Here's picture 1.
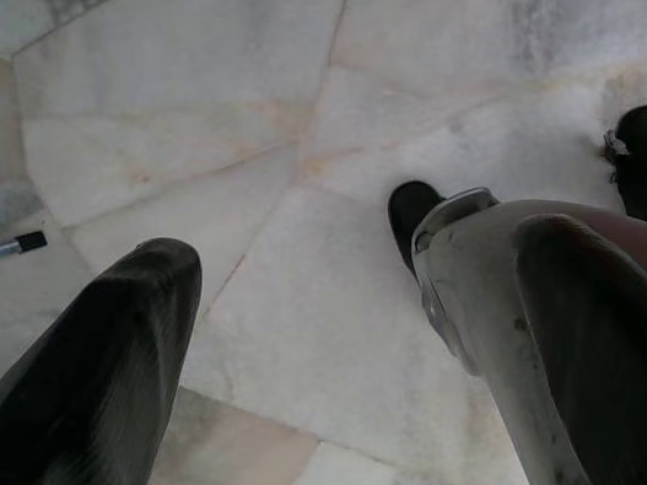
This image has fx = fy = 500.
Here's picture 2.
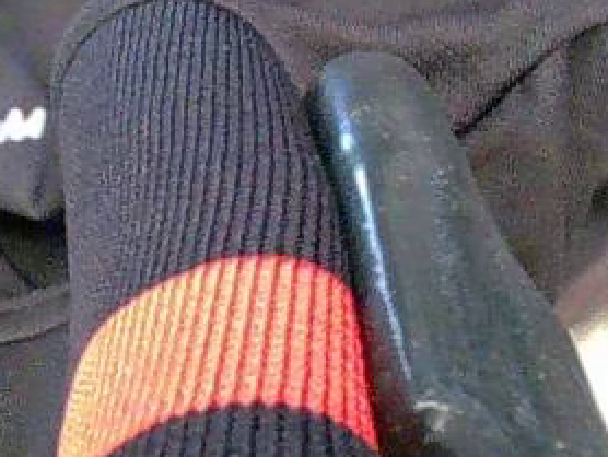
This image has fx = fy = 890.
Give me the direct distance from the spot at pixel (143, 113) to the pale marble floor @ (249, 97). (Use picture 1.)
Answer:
5.3 in
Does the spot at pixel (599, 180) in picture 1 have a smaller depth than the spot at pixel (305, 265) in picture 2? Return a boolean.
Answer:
false
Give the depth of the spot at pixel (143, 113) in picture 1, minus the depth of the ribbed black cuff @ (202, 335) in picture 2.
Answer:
21.8 in
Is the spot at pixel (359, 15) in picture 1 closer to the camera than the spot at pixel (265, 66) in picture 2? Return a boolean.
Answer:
false
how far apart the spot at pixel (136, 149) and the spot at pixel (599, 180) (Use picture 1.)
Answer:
22.1 in
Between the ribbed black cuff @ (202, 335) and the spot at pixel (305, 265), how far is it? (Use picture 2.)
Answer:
0.3 in
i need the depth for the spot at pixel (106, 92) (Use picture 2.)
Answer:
3.3 in
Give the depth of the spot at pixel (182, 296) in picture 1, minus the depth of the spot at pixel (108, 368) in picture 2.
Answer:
1.1 in
